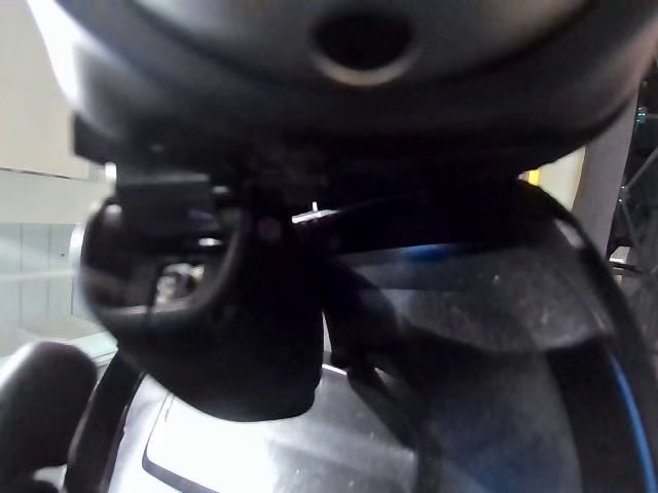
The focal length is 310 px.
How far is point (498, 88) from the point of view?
4.8 centimetres

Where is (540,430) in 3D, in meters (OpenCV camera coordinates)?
(0.045, 0.040, 0.068)

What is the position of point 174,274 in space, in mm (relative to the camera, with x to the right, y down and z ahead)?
(-29, 4, 57)

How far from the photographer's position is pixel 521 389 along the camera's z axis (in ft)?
0.226

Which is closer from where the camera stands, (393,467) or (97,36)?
(97,36)

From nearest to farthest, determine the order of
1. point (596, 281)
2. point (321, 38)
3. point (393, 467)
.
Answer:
point (321, 38)
point (596, 281)
point (393, 467)

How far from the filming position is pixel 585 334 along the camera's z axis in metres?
0.065

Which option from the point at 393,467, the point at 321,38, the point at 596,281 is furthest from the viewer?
the point at 393,467

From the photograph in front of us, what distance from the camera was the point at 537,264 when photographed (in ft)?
0.229

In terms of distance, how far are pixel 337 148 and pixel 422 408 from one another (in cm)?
6.9

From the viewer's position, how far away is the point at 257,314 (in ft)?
0.212

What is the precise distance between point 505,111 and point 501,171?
0.60 inches

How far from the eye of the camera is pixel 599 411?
61 mm

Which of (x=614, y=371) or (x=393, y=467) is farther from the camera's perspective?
(x=393, y=467)

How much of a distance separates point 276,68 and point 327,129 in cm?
1.2

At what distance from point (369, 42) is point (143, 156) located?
0.130ft

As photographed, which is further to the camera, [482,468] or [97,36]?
[482,468]

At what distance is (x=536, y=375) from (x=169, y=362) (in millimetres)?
76

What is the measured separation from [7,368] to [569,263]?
0.152m

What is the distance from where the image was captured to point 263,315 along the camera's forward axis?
0.216 feet

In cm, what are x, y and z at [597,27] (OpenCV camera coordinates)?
(3.9, -3.3, 4.5)

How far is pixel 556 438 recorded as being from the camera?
0.217ft

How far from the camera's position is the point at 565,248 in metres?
0.068
